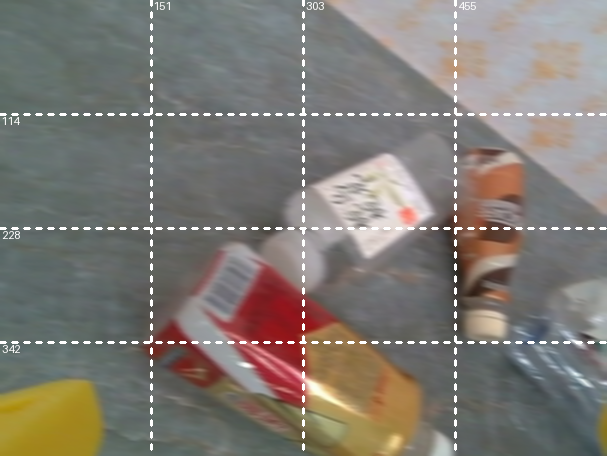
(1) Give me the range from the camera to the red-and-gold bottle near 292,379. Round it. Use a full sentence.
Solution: The camera is separated from the red-and-gold bottle near 292,379 by 0.24 meters.
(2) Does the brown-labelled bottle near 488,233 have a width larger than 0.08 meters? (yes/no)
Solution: No
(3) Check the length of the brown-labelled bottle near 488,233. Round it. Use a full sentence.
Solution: The true length of the brown-labelled bottle near 488,233, not its pixel size, is 0.17 meters.
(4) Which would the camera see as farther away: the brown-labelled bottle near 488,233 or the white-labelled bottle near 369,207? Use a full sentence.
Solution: When the brown-labelled bottle near 488,233 and the white-labelled bottle near 369,207 are compared by camera distance, the farther is the brown-labelled bottle.
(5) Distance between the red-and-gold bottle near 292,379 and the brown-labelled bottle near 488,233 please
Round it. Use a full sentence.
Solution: The vector from the red-and-gold bottle near 292,379 to the brown-labelled bottle near 488,233 has a length of 0.23 meters.
